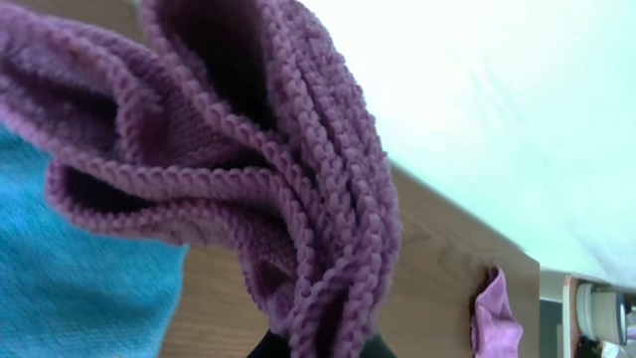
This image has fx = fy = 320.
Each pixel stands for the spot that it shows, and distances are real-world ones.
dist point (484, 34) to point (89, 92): 0.28 meters
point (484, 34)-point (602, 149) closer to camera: point (484, 34)
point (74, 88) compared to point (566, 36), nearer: point (74, 88)
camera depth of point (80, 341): 0.16 meters
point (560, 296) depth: 1.09 meters
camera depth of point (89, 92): 0.11 meters
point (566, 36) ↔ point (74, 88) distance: 0.33 meters
